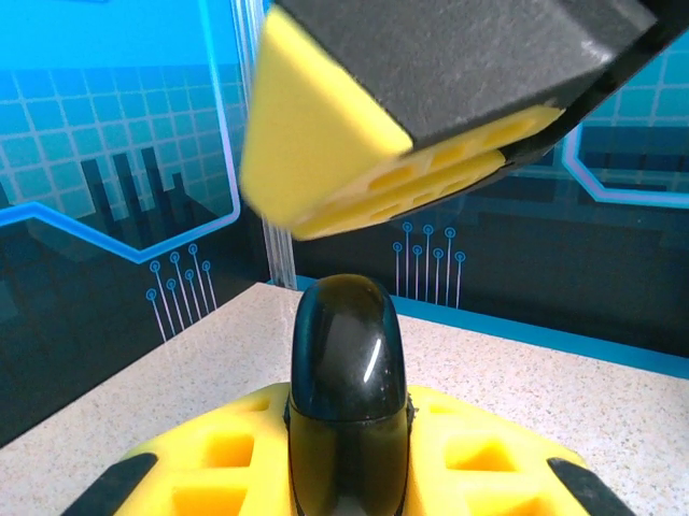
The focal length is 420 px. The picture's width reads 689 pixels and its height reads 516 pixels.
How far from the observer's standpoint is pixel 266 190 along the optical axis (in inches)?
3.59

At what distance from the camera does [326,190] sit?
0.252ft

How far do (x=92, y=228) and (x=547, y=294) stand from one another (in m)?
0.646

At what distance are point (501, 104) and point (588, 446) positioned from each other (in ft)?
1.598

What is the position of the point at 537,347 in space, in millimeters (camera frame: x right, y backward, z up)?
(273, -588, -128)

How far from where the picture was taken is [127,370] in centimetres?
60.5

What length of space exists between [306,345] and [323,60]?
0.047 metres

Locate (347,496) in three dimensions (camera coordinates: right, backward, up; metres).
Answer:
(0.000, -0.065, -0.037)

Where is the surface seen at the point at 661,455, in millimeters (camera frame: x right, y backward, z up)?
(320, -419, -200)

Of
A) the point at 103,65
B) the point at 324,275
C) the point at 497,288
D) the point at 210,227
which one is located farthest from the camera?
the point at 324,275

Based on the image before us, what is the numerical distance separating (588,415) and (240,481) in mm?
528

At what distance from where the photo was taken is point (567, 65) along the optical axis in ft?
0.214

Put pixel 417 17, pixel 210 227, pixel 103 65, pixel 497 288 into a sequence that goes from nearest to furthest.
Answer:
pixel 417 17
pixel 103 65
pixel 497 288
pixel 210 227

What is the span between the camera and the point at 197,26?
0.631 meters

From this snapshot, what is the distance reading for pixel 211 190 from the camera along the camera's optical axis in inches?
27.70

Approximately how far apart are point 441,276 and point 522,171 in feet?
0.708

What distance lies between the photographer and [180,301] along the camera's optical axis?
2.238 ft

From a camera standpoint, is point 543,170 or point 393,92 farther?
point 543,170

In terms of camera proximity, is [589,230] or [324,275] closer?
[589,230]

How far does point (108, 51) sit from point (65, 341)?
376 mm

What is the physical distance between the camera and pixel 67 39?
1.600ft

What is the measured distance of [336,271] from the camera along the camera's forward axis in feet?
2.710

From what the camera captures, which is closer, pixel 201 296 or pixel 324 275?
pixel 201 296
